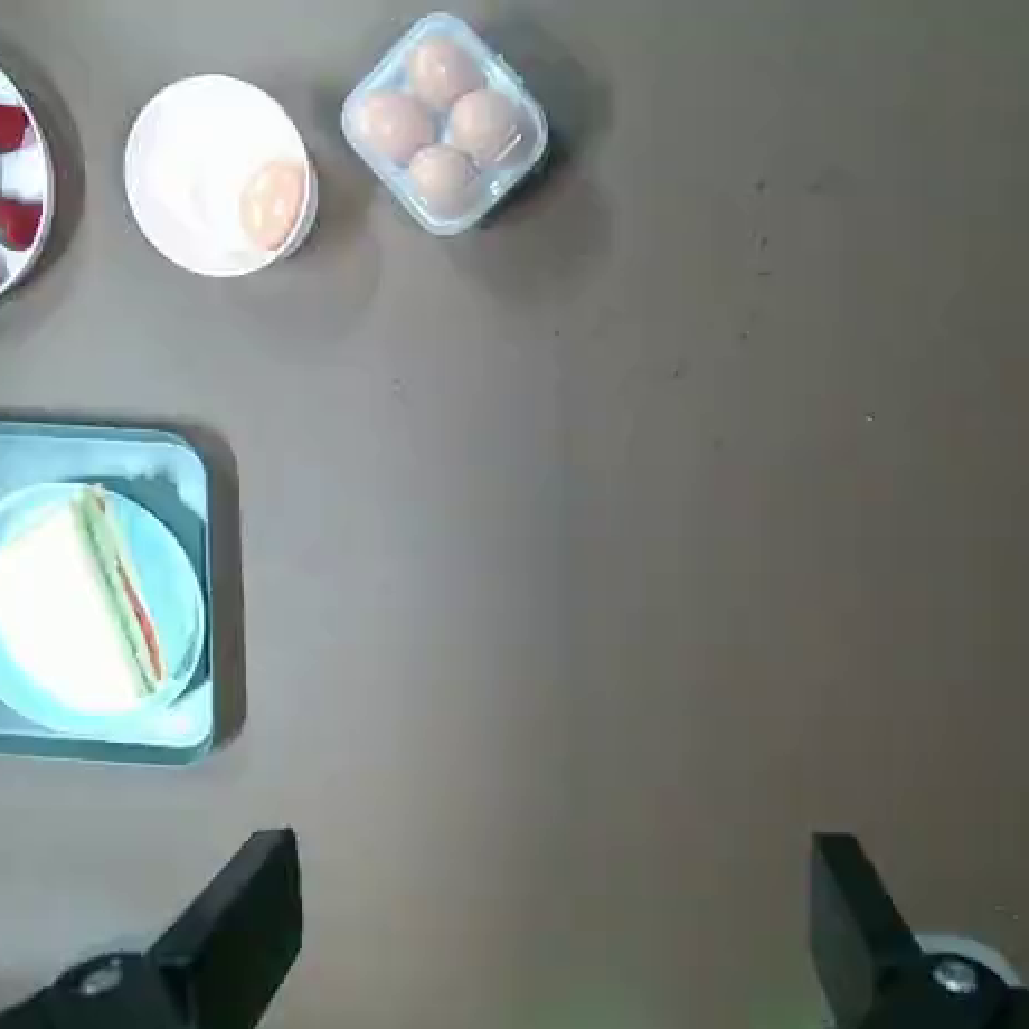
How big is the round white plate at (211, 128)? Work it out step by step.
Actual size ≈ 12.0 cm
Edge pixels: (130, 204), (306, 146)
Apparent size = sqrt((306 - 130)^2 + (204 - 146)^2) = 185 px
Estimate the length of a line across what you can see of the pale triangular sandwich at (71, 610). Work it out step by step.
Actual size ≈ 13.8 cm
Edge pixels: (19, 535), (137, 703)
Apparent size = sqrt((137 - 19)^2 + (703 - 535)^2) = 205 px
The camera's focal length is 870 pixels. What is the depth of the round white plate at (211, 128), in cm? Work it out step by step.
Distance = focal length * actual size / apparent size = 870 * 12.0 / 185 = 56.4 cm
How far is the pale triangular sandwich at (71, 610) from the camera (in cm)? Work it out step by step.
Distance = focal length * actual size / apparent size = 870 * 13.8 / 205 = 58.6 cm
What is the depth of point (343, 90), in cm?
56.0
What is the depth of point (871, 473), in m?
0.587
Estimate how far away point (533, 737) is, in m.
0.634
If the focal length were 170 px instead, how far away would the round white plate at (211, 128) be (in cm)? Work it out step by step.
Distance = focal length * actual size / apparent size = 170 * 12.0 / 185 = 11.0 cm
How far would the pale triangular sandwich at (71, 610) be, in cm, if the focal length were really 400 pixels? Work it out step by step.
Distance = focal length * actual size / apparent size = 400 * 13.8 / 205 = 26.9 cm
